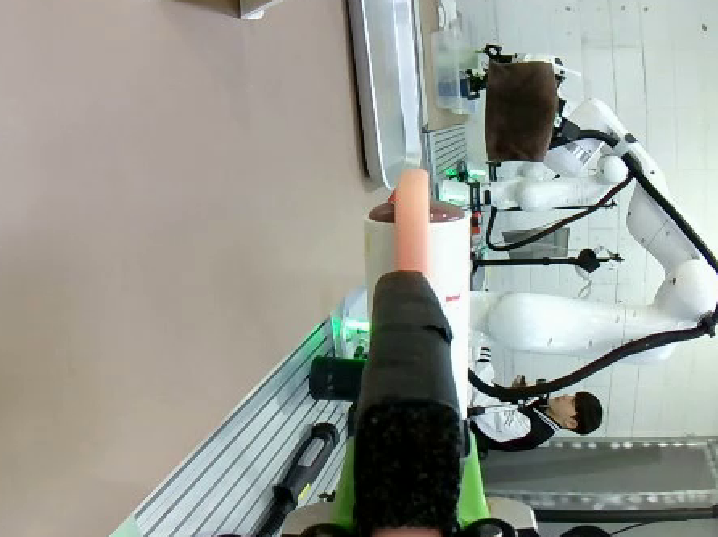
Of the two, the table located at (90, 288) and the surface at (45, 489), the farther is the table located at (90, 288).
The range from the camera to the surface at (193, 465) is 647 mm.
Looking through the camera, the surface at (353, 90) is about 779 mm away.
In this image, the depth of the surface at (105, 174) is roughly 338 mm.
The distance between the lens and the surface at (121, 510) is 341 mm.
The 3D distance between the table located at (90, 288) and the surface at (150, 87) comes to 147 mm.
